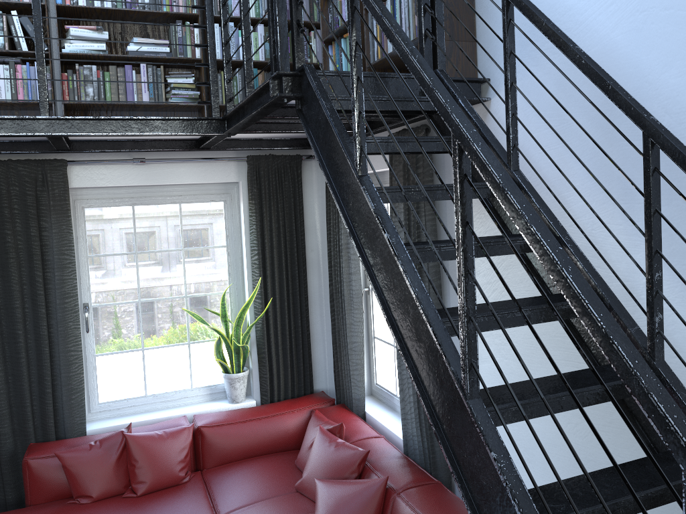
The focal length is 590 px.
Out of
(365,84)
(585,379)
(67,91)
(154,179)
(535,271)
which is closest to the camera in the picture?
(585,379)

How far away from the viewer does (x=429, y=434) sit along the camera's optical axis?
3049 millimetres

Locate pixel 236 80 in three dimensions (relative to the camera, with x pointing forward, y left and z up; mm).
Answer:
(3984, 717, 1025)

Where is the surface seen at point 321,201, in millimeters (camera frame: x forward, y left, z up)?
(4511, 160, 239)

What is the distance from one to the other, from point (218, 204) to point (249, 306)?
2.70 ft

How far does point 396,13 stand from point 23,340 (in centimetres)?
295

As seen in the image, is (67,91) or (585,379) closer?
(585,379)

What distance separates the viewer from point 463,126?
1263mm

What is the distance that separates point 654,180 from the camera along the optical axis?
1.49 m

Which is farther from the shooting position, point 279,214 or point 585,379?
point 279,214

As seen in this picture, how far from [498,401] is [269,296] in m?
2.98

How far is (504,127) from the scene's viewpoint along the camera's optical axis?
2493mm

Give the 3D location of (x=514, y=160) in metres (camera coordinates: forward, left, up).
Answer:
(2.00, -0.58, 0.25)

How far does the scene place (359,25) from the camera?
1776mm

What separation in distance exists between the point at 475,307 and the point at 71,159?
132 inches

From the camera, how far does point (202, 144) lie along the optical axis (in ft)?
13.5

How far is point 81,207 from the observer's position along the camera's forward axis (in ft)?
13.1

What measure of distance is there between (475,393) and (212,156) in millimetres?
3255

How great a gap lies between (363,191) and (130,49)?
263cm

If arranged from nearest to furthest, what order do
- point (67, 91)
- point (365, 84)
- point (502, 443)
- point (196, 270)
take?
point (502, 443)
point (365, 84)
point (67, 91)
point (196, 270)

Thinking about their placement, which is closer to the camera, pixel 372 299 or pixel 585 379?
pixel 585 379

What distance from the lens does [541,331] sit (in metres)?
2.36

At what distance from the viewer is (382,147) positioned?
2.05 m
